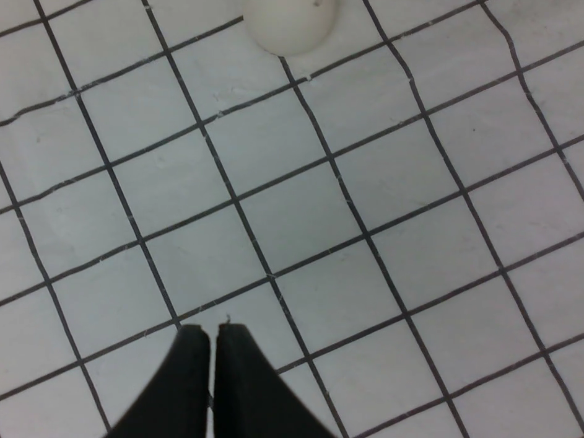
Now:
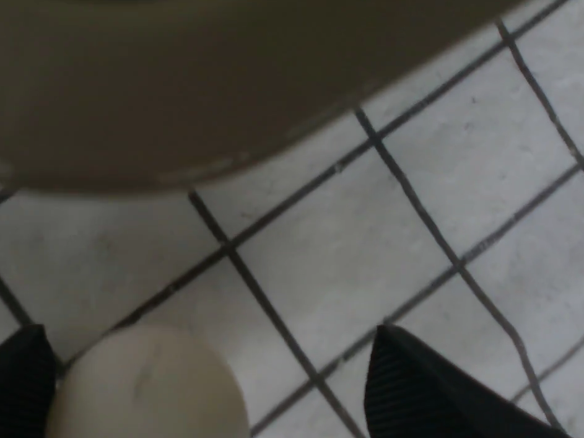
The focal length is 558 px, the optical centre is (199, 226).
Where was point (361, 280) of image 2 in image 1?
[408, 19]
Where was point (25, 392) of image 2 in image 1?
on the gripper
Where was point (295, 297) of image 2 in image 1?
[368, 22]
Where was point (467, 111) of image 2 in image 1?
out of view
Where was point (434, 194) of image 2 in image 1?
out of view
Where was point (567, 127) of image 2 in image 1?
out of view
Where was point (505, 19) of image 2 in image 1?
out of view
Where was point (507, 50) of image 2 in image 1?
out of view
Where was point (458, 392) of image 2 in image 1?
on the gripper
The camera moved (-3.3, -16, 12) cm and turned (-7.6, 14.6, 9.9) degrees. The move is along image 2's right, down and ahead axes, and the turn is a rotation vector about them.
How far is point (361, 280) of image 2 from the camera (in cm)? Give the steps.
In image 1: (408, 19)
Lens distortion: small
Without the rotation = (408, 19) rotated by (7.6, -14.6, -9.9) degrees = (221, -78)
Parallax in y = -78 - 280 = -358 px
Pixels from centre = -78 - 226 = -304 px
Depth = (focal length * move down - pixels from centre * move ahead) / parallax = (558 * (-16) - (-304) * 12) / (-358) = (-8928 - (-3648)) / (-358) = -5280 / (-358) = 14.7 cm
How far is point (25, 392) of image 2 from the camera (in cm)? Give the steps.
In image 1: it moves with the camera, so can't triangulate
Depth by eye ≈ 10.0 cm
